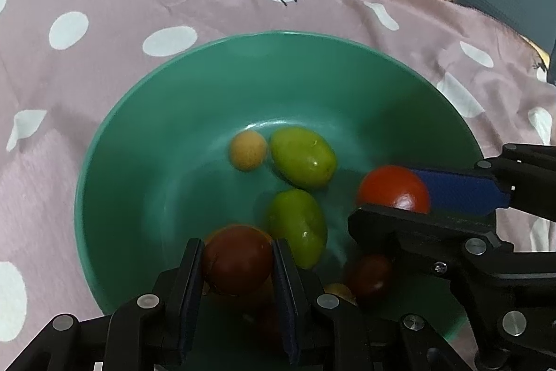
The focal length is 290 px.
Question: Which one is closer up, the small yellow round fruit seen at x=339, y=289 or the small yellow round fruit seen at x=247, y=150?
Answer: the small yellow round fruit seen at x=339, y=289

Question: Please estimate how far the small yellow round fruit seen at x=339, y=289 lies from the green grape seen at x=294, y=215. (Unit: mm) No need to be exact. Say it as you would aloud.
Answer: forty-eight millimetres

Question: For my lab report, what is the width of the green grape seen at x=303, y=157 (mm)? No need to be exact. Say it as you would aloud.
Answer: forty-nine millimetres

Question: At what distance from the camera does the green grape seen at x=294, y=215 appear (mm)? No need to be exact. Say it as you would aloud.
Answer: one hundred fifty-four millimetres

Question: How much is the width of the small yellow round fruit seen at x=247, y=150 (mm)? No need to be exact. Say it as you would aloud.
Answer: twenty-nine millimetres

